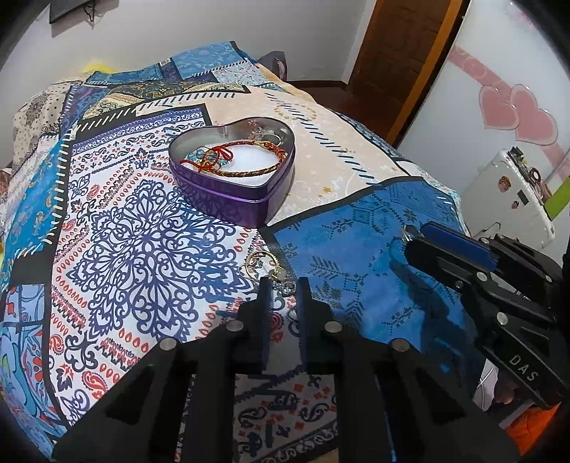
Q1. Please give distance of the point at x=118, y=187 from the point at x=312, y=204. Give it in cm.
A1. 16.8 centimetres.

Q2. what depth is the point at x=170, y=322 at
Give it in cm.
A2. 10.1 centimetres.

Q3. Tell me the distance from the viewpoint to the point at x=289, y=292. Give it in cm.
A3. 12.5 centimetres.

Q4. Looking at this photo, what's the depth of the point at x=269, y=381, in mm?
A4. 92 millimetres.

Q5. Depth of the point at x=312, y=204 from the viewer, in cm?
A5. 16.0 centimetres.

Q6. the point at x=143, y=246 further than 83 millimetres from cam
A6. Yes.

